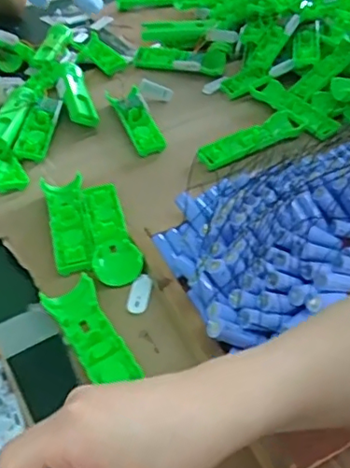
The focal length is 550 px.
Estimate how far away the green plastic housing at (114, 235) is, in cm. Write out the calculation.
Opposite edges: (108, 183), (120, 287)
True size ≈ 12.2 cm
Size in the image = √((120 - 108)² + (287 - 183)²) = 105 px
Distance from the camera = focal length · true size / size in the image = 550 · 12.2 / 105 = 63.9 cm
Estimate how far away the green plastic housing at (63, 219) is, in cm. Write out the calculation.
Opposite edges: (61, 185), (75, 273)
True size ≈ 10.8 cm
Size in the image = √((75 - 61)² + (273 - 185)²) = 89 px
Distance from the camera = focal length · true size / size in the image = 550 · 10.8 / 89 = 66.7 cm
